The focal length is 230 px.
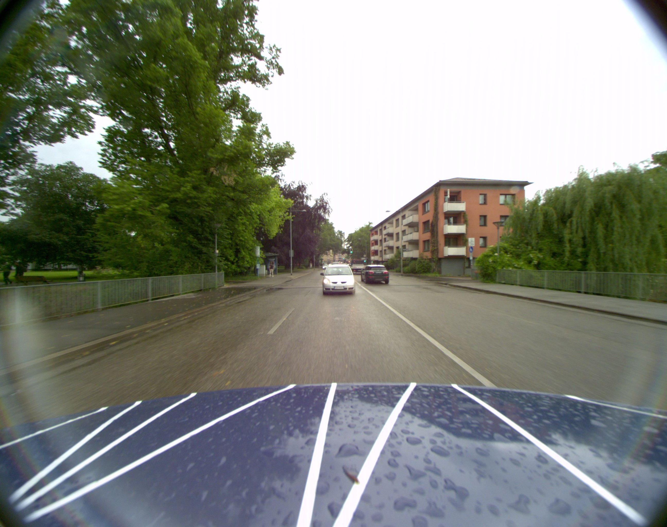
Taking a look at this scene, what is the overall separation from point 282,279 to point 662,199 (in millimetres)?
27558

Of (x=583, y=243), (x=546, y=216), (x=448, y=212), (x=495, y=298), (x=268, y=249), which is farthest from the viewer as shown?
(x=268, y=249)

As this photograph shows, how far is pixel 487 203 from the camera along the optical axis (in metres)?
30.0

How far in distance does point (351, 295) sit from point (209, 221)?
10.5 m

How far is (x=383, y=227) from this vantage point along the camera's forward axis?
57742 millimetres

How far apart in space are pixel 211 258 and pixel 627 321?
766 inches

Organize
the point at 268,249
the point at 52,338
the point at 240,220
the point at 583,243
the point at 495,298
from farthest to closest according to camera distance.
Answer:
the point at 268,249 → the point at 240,220 → the point at 583,243 → the point at 495,298 → the point at 52,338

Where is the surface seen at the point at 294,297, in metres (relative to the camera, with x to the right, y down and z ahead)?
(-2.08, 1.63, 12.01)

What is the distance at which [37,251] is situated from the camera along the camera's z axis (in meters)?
22.7

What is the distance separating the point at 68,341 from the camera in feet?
16.9

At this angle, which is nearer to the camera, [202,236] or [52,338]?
[52,338]

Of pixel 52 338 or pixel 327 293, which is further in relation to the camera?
pixel 327 293

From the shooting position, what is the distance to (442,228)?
2952cm

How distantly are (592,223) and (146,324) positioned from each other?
23.7 meters

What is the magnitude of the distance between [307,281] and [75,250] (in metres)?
24.4

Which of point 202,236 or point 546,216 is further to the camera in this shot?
point 546,216

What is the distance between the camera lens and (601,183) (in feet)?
50.1

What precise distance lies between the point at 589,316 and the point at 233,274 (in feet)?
84.0

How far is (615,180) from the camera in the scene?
47.1ft

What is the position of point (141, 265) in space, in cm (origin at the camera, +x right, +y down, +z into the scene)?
(-1180, -3, 1429)

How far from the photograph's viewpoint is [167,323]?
6771mm

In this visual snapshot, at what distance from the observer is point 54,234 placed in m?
21.9

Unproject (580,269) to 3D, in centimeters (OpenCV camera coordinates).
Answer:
(1578, 23, 1504)
